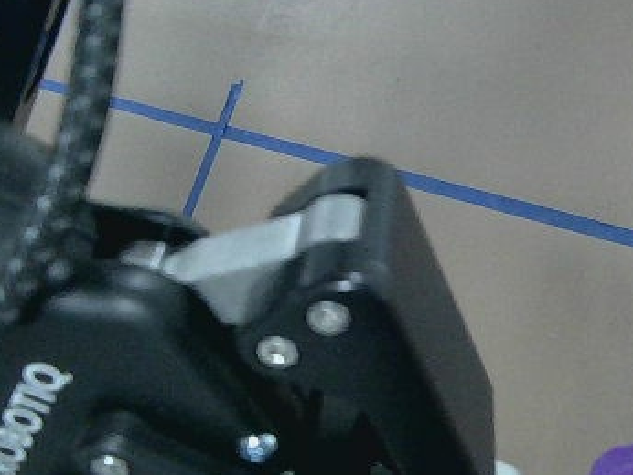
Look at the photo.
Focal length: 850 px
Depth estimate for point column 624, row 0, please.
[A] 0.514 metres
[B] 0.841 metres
A
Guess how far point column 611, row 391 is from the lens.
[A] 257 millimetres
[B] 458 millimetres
B
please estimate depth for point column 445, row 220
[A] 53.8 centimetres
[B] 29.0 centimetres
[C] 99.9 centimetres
A
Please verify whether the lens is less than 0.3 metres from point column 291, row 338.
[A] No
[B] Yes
B
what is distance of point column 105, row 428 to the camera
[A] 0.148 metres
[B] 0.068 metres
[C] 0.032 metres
A
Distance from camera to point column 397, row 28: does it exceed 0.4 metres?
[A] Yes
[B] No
A
